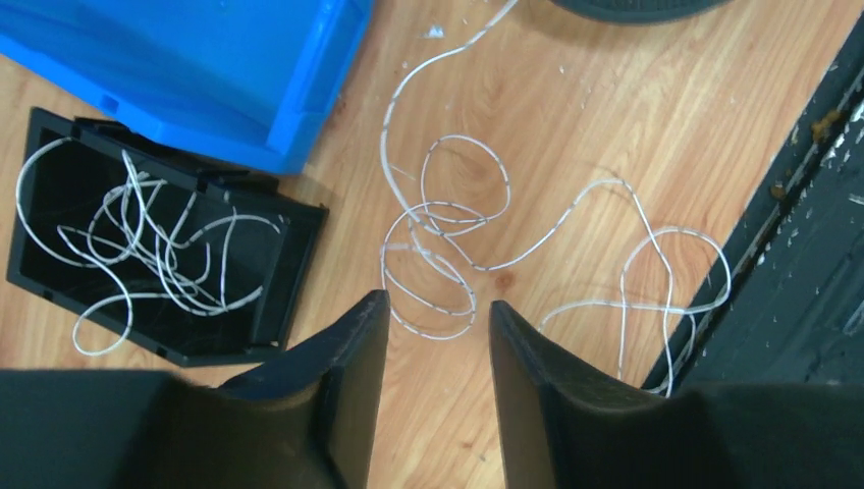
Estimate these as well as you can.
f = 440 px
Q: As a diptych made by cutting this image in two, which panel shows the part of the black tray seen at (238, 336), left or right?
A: left
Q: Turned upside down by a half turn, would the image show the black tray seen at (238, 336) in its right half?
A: yes
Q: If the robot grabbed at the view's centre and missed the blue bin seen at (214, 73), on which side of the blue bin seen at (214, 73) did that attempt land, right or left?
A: right
